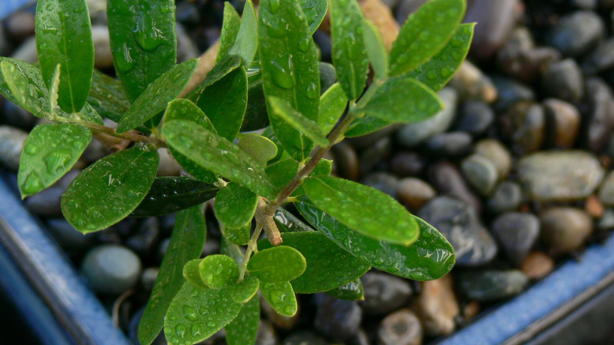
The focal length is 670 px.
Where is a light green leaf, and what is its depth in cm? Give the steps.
Pixel: (363, 209)
Endpoints: (305, 181), (418, 235)
Span in pixels = √((418 - 305)² + (235 - 181)²) = 125 px
True span ≈ 2.9 cm
Distance from the camera = focal length × true span / span in pixels = 670 × 2.9 / 125 = 15.5 cm
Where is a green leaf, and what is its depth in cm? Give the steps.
Pixel: (388, 253)
Endpoints: (294, 204), (453, 265)
Span in pixels = √((453 - 294)² + (265 - 204)²) = 170 px
True span ≈ 4.7 cm
Distance from the camera = focal length × true span / span in pixels = 670 × 4.7 / 170 = 18.5 cm
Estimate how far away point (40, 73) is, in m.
0.18
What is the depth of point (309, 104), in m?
0.17
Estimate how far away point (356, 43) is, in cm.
15.4
